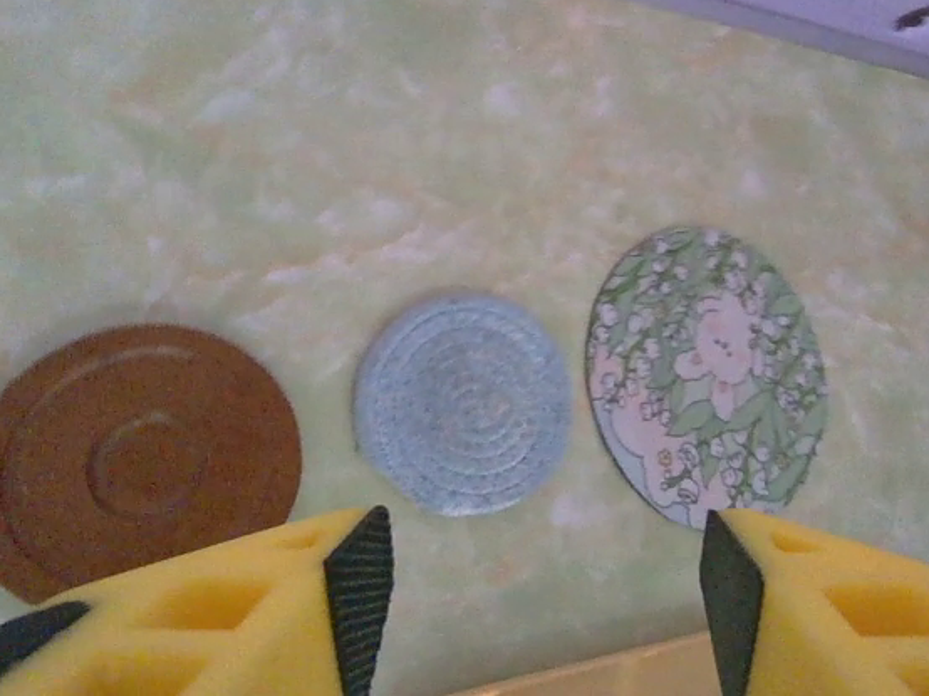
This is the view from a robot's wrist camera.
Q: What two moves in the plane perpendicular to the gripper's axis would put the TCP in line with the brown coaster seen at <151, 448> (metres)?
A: 0.149 left; 0.100 down
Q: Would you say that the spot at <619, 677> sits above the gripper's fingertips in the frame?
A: no
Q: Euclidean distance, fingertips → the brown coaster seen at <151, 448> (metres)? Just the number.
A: 0.214
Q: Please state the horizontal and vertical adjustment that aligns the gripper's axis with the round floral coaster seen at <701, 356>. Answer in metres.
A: 0.092 right; 0.150 down
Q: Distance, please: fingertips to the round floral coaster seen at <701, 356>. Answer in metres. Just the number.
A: 0.310
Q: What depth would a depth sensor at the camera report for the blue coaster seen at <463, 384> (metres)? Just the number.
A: 0.314
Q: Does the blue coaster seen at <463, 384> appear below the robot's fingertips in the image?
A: no
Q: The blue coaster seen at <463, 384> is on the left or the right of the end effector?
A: left
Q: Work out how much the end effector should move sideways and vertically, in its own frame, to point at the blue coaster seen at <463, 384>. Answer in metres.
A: 0.039 left; 0.119 down
